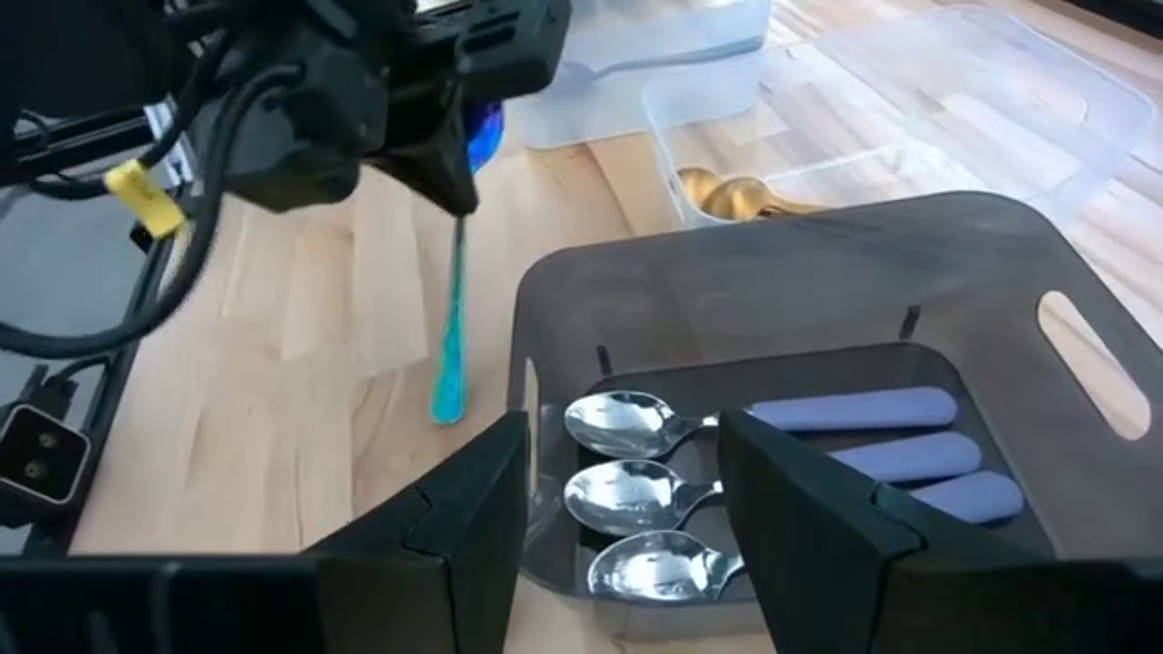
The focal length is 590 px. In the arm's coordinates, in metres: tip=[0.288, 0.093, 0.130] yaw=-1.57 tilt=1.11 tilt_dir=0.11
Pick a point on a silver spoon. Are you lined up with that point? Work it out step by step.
Silver spoon: at (624, 424)
Where the gripper would land, going straight down: (686, 642)
Error right in the picture: about -0.016 m
Error up in the picture: about 0.084 m
Picture right, in the arm's axes = (cos(yaw), sin(yaw)) = (cos(-1.57), sin(-1.57)) = (0.001, -1.000)
Picture up, in the arm's axes = (-sin(yaw), cos(yaw)) = (1.000, 0.001)
Move = error right * picture right + error up * picture up = -0.016 * (0.001, -1.000) + 0.084 * (1.000, 0.001) = (0.084, 0.016) m
New position = tip + move = (0.288, 0.093) + (0.084, 0.016) = (0.372, 0.109) m
Distance to move = sqrt(0.084^2 + 0.016^2) = 0.086 m
Lined up (within 0.02 m)? 0.086 >= 0.02, so no
